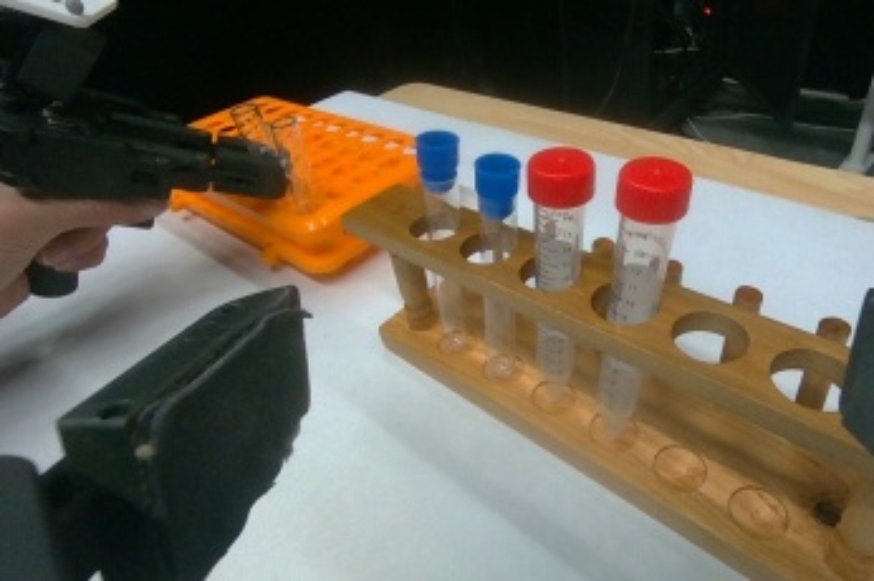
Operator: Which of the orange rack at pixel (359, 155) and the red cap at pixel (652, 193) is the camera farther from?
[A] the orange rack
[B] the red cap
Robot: A
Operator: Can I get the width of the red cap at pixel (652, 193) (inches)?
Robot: 0.8 inches
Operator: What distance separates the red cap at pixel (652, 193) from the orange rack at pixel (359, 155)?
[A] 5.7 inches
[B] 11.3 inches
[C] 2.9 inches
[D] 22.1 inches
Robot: B
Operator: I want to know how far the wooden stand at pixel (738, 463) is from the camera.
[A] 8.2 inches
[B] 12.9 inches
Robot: A
